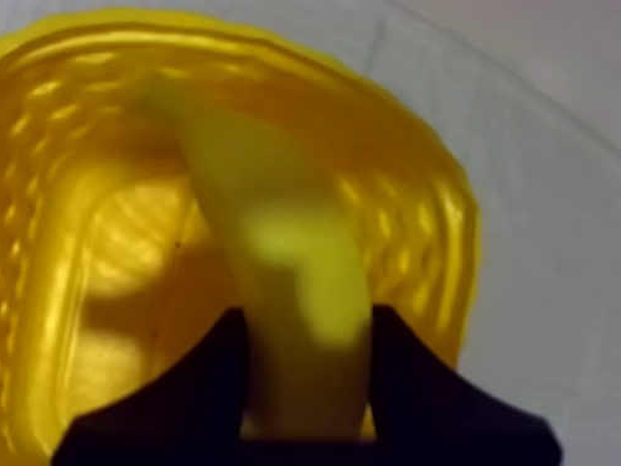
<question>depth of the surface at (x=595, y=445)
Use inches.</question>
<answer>11.9 inches.</answer>
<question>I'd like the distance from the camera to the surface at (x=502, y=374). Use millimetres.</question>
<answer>274 millimetres.</answer>
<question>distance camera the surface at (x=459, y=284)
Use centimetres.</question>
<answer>16.0 centimetres.</answer>
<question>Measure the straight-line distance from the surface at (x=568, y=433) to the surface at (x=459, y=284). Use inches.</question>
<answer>9.0 inches.</answer>
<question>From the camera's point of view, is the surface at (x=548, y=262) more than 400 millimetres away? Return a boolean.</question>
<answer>False</answer>
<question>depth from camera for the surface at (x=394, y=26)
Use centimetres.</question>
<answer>25.9 centimetres.</answer>
